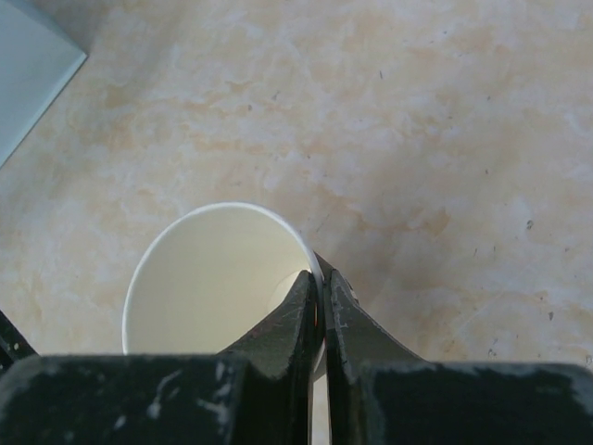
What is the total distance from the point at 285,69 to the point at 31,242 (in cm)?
31.1

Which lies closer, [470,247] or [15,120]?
[470,247]

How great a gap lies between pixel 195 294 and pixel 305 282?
3.12 inches

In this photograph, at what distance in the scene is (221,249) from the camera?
18.6 centimetres

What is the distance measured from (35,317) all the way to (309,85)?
336 mm

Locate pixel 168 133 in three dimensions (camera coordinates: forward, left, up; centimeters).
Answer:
(38.7, 11.9, 8.4)

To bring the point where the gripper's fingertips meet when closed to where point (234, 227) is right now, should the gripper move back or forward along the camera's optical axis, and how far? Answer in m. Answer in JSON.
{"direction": "forward", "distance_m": 0.028}

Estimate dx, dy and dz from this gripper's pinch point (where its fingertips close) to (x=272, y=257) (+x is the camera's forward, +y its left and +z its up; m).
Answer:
(0.046, 0.021, 0.005)

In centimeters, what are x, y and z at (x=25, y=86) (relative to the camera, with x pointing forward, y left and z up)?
(44.8, 28.5, 14.4)

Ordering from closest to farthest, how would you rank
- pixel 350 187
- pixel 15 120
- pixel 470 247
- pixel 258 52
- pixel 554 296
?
pixel 554 296, pixel 470 247, pixel 350 187, pixel 258 52, pixel 15 120

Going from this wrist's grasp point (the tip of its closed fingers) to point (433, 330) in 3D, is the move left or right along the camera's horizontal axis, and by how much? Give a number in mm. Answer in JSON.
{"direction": "right", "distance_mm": 78}

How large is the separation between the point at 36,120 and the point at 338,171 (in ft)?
1.216

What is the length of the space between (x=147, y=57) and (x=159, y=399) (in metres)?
0.455

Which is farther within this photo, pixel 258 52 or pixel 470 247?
pixel 258 52

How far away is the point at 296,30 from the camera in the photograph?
0.354m

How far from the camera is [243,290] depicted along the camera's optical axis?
0.205m

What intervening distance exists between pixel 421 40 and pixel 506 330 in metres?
0.220

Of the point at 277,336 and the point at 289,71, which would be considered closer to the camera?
the point at 277,336

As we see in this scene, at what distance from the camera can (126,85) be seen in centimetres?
42.8

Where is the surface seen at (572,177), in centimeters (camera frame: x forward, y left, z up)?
(23.5, -17.3, 2.8)

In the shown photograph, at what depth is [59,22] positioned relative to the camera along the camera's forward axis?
1.658ft

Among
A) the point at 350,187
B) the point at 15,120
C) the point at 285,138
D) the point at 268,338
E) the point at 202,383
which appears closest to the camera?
the point at 202,383

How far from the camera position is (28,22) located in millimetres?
412

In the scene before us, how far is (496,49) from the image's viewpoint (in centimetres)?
27.5

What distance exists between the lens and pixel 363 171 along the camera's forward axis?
29.6 centimetres

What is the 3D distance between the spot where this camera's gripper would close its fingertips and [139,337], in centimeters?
8.2

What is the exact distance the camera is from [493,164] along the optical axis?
25.7 centimetres
